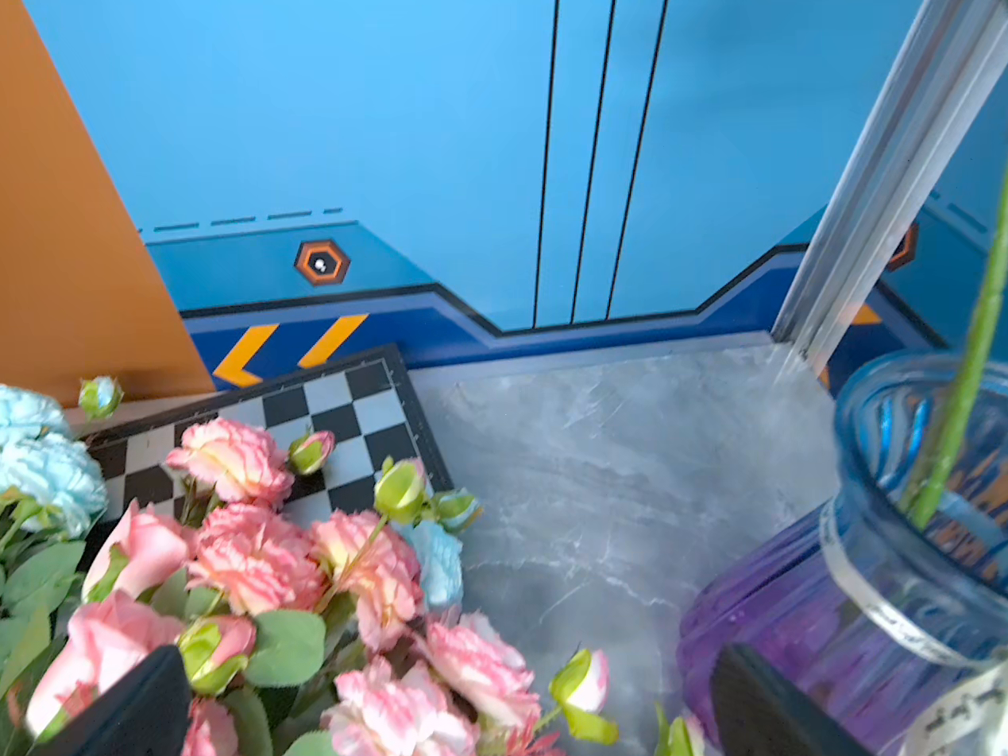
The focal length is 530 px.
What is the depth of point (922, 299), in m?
0.430
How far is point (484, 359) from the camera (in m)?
0.545
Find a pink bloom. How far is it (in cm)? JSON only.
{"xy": [252, 560], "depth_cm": 25.1}
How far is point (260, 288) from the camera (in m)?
0.466
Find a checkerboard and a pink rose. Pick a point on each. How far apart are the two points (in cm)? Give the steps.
Checkerboard: at (352, 397), depth ≈ 44.8 cm
Pink rose: at (230, 454), depth ≈ 33.5 cm
Gap in the image plane ≈ 6.2 cm
Depth gap = 44.8 − 33.5 = 11.3 cm
Total distance = √(gap in the image plane² + depth gap²) = √(6.2² + 11.3²) = 12.9 cm
